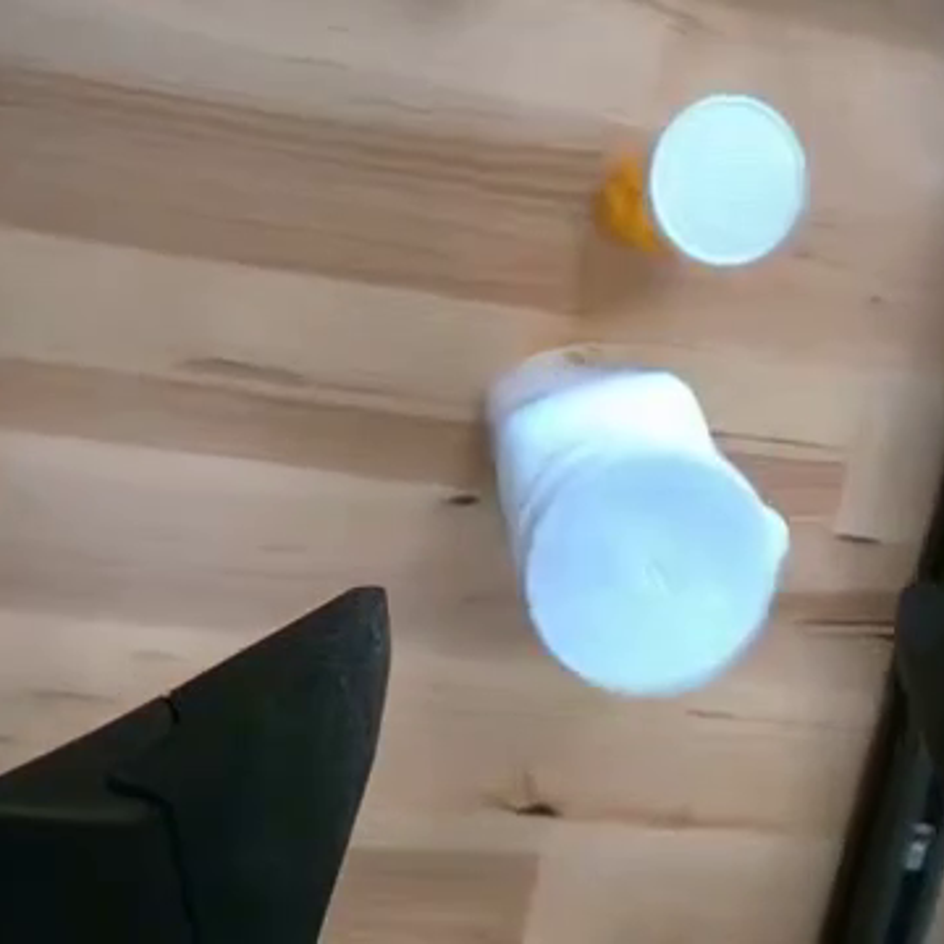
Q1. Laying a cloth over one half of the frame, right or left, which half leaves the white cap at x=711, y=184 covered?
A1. right

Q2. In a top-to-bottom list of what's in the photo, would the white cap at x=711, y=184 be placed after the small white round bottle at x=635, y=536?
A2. no

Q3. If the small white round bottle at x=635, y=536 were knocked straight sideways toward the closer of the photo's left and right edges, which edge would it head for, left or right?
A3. right

